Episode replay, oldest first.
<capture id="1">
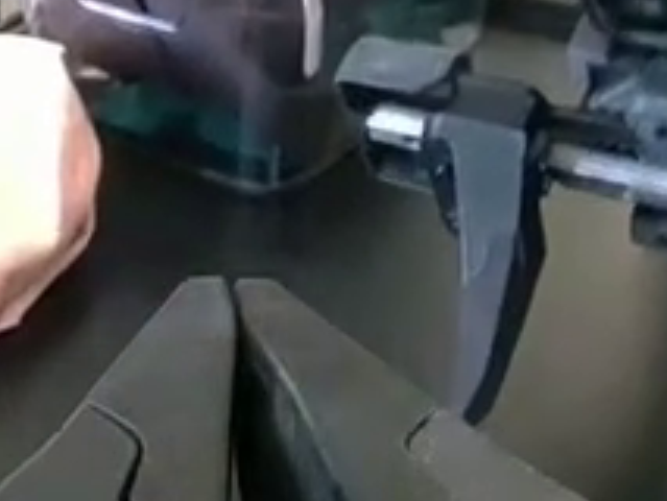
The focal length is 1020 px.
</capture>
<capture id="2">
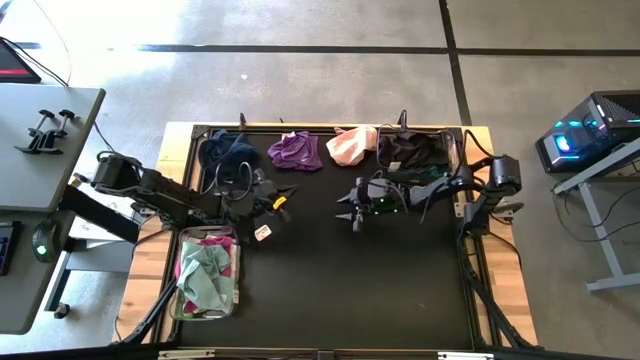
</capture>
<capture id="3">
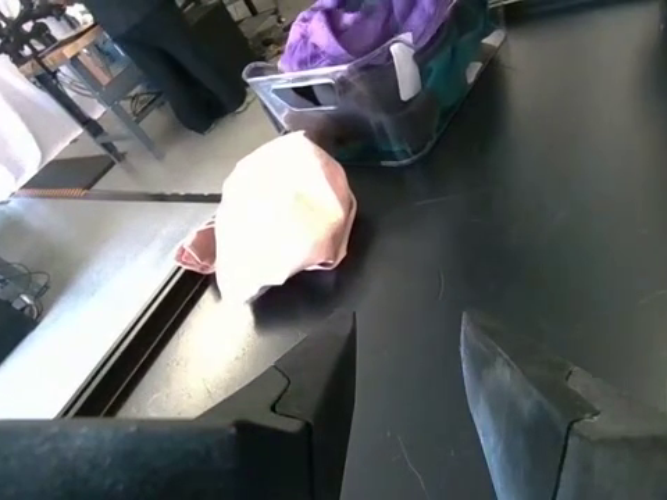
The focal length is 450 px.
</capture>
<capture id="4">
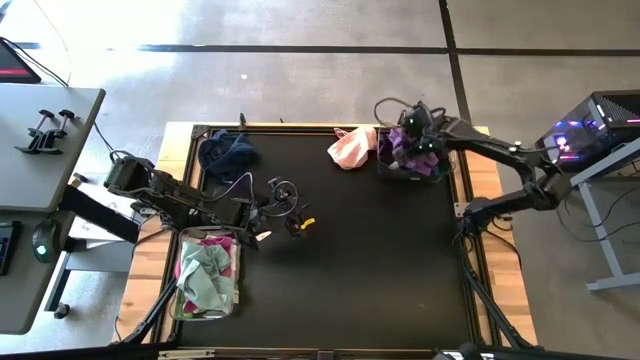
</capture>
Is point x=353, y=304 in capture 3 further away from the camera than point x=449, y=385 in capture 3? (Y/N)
Y.
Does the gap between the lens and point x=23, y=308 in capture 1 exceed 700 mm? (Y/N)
N.
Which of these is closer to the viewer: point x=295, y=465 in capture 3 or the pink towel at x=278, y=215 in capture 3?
The nearer to the camera, of point x=295, y=465 in capture 3 and the pink towel at x=278, y=215 in capture 3, is point x=295, y=465 in capture 3.
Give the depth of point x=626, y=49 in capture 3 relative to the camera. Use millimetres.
From the lens, point x=626, y=49 in capture 3 is about 358 mm away.
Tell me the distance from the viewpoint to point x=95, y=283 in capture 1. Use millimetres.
Looking through the camera, point x=95, y=283 in capture 1 is about 372 mm away.
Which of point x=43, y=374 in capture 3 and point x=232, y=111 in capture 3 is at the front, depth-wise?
Looking at point x=43, y=374 in capture 3 and point x=232, y=111 in capture 3, the camera sits closer to point x=43, y=374 in capture 3.
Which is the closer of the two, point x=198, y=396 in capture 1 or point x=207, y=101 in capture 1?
Looking at point x=198, y=396 in capture 1 and point x=207, y=101 in capture 1, what sits nearer the lens is point x=198, y=396 in capture 1.
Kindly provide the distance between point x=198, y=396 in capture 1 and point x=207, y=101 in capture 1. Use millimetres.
In the real scene, point x=198, y=396 in capture 1 and point x=207, y=101 in capture 1 are separated by 341 mm, point to point.
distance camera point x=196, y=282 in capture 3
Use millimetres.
As far as I can tell, point x=196, y=282 in capture 3 is 425 mm from the camera.
